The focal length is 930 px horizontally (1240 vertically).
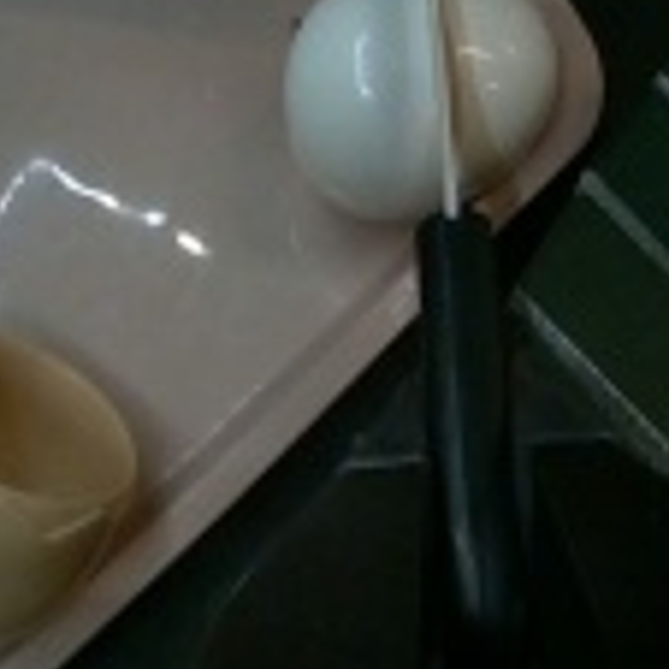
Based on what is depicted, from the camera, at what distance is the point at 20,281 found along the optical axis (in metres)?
0.207

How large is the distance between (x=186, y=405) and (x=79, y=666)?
0.141ft

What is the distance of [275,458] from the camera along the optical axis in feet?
0.609

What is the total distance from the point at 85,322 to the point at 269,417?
4.5 cm

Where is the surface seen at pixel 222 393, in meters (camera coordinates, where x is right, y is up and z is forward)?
(-0.023, -0.009, 0.200)

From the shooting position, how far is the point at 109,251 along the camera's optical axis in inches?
8.20

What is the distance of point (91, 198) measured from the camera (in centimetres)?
21.1

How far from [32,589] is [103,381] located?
0.140ft

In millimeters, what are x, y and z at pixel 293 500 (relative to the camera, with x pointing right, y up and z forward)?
(-8, -26, 195)

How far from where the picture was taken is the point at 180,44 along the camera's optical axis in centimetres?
22.0

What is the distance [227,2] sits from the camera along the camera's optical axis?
0.728 ft

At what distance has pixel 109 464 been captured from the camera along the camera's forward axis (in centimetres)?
18.4

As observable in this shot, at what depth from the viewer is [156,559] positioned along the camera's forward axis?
0.182 m

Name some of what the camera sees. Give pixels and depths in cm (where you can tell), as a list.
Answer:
- knife (452,488)
- white egg (334,85)
- tan egg cup (8,476)
- pink tray (50,97): 21.7 cm
